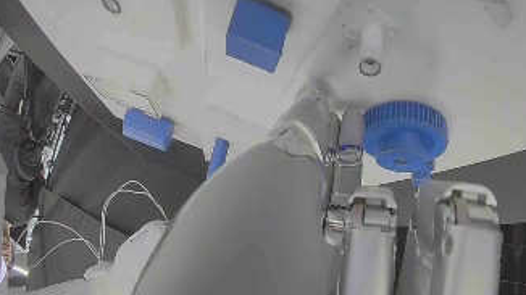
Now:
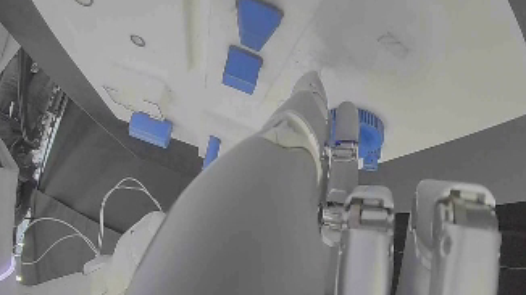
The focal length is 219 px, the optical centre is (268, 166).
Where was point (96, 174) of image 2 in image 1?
[104, 175]
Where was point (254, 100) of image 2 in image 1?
[274, 85]
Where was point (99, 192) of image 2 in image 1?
[104, 194]
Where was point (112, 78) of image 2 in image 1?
[93, 64]
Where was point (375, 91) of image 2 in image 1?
[448, 78]
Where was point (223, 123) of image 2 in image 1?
[232, 121]
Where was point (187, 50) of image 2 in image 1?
[178, 12]
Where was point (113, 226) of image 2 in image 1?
[120, 227]
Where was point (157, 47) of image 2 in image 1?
[136, 12]
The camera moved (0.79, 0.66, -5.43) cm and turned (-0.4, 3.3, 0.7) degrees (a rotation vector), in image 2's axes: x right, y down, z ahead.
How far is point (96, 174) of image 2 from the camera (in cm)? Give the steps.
Match in image 1: (104, 175)
Lens distortion: too large to triangulate
Estimated depth ≈ 103.6 cm
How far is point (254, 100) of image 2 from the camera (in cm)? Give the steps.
Match in image 1: (274, 85)
Lens distortion: too large to triangulate
Estimated depth ≈ 18.6 cm
